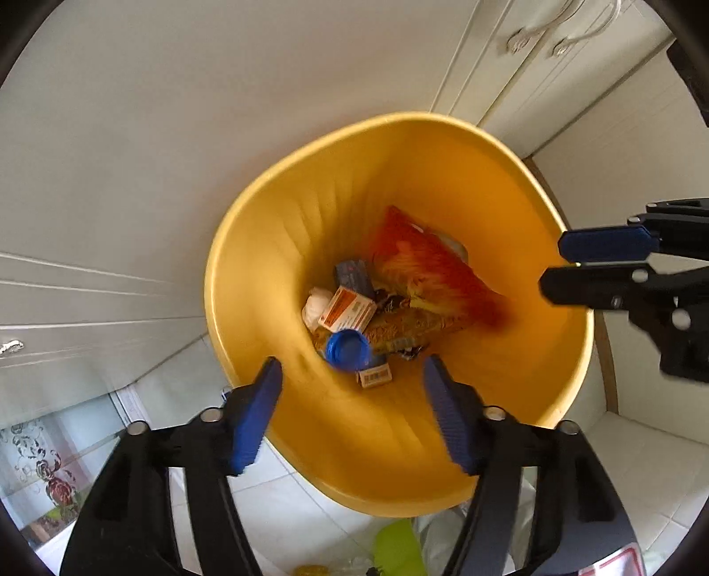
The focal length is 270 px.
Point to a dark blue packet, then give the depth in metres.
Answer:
[355,275], 0.289 metres

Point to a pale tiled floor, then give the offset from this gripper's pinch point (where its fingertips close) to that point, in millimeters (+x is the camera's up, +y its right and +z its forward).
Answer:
[282,501], offset (-528, -185, 423)

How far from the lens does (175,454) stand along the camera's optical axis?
5.3cm

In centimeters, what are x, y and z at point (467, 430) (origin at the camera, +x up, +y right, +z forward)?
(-3.9, 3.3, 6.5)

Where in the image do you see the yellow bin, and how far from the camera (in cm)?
(510,186), 13.6 cm

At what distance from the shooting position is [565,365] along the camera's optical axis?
0.398 ft

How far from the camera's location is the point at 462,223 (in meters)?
0.19

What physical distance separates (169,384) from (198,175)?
0.67 m

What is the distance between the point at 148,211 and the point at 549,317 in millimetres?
257

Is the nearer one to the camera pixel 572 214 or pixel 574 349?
pixel 574 349

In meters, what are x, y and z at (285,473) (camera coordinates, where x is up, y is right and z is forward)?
(-0.459, -0.167, 0.562)

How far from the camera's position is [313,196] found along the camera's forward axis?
0.580ft

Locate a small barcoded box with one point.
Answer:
[375,377]

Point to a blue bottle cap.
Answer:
[348,349]

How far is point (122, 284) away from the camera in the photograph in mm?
161

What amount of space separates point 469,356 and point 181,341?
21.17 inches

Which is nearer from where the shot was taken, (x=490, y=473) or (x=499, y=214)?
(x=490, y=473)

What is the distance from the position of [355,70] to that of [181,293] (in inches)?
10.88

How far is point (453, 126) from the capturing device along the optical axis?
124mm

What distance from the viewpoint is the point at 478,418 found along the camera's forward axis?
68 millimetres

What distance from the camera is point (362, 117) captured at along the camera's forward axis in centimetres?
15.2

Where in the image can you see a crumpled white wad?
(317, 306)

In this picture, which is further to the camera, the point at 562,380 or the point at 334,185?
the point at 334,185
